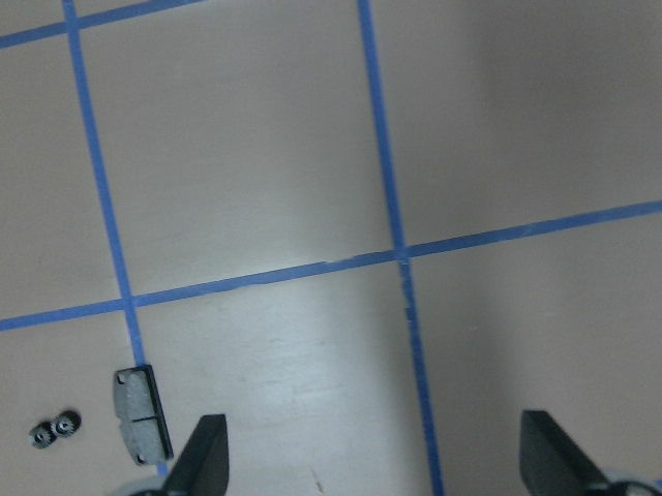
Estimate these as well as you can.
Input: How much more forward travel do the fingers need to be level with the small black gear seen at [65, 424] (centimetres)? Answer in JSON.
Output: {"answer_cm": 25}
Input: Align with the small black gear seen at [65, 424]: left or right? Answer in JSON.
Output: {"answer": "left"}
